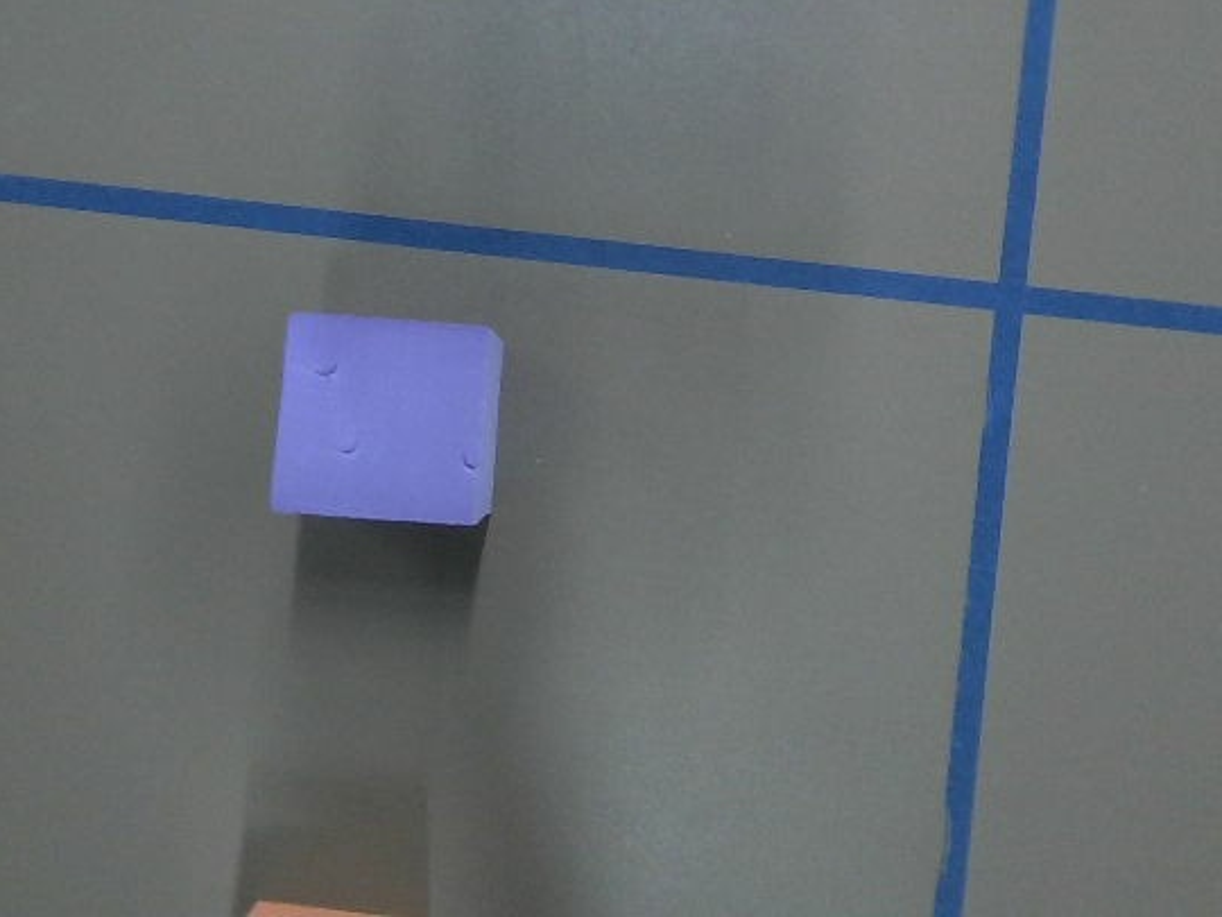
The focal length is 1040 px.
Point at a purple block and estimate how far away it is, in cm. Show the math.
Position in the image: (385, 420)
Endpoints: (379, 522), (395, 321)
Apparent span = sqrt((395 - 379)^2 + (522 - 321)^2) = 202 px
Real span ≈ 5.9 cm
Depth = focal length * real span / apparent span = 1040 * 5.9 / 202 = 30.4 cm
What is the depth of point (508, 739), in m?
0.365
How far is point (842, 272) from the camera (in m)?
0.374
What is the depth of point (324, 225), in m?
0.373
